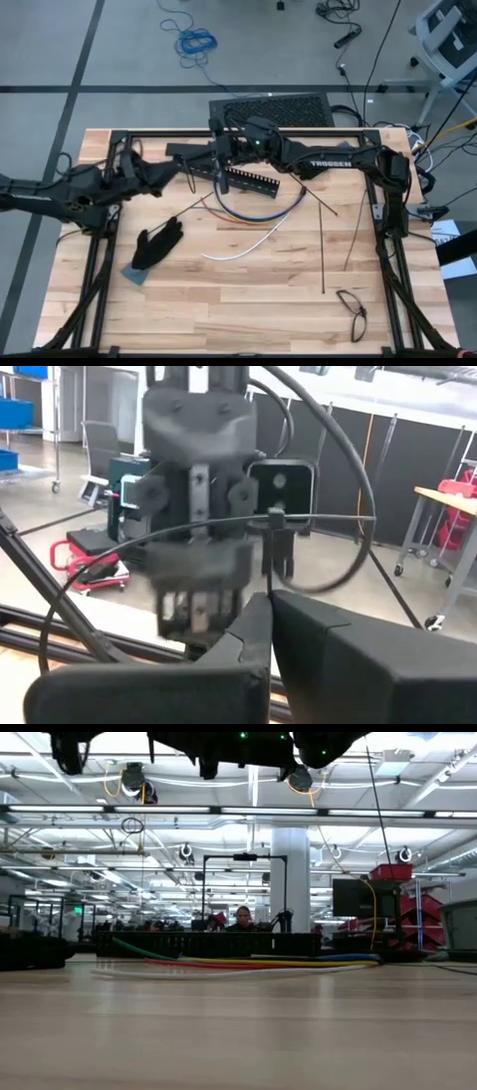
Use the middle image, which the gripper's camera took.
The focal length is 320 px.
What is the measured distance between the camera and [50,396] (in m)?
4.188

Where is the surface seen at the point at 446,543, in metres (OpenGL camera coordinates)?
(2.532, 0.017, -3.867)

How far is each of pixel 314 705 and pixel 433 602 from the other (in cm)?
355.7

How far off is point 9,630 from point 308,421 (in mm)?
3806

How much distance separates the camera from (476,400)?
12.442 feet

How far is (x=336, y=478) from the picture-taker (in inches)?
152.79

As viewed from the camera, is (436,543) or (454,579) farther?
(436,543)

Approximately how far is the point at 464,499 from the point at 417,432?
137.2 centimetres

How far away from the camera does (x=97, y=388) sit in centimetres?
447.5

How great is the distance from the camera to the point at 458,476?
3861 mm

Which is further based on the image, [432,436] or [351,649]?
[432,436]

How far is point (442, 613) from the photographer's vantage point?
2537 mm

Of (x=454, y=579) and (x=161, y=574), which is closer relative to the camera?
(x=161, y=574)

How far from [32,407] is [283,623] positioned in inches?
176.90

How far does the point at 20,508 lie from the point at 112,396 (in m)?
2.130

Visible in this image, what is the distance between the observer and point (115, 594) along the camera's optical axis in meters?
2.296

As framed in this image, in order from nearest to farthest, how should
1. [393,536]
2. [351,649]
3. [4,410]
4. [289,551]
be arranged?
[351,649] → [289,551] → [4,410] → [393,536]

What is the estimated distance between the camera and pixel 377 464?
13.193ft

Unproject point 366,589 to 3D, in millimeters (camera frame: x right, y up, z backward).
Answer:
(1234, -428, -3090)

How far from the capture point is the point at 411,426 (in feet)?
12.580

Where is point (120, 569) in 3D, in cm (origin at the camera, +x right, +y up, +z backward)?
(-90.2, -18.7, -245.5)

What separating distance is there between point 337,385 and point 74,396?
363.4 cm

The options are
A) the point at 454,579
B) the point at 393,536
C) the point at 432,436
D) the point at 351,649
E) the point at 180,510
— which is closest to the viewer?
the point at 351,649
